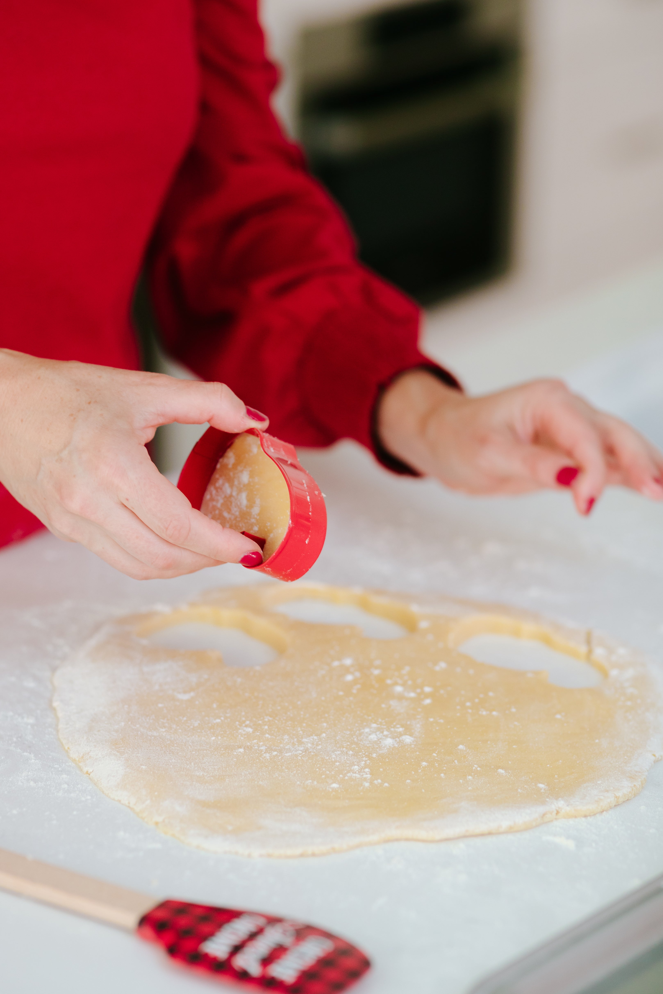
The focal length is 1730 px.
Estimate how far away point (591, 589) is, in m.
0.966
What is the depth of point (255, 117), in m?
1.085
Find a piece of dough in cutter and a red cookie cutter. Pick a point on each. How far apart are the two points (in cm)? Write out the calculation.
Piece of dough in cutter: at (249, 493), depth: about 80.8 cm
Red cookie cutter: at (298, 492), depth: about 78.6 cm
Offset across the image: about 2.3 cm
Depth offset = 80.8 - 78.6 = 2.2 cm
Distance = sqrt(offset across the image^2 + depth offset^2) = sqrt(2.3^2 + 2.2^2) = 3.2 cm
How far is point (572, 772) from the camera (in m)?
0.781
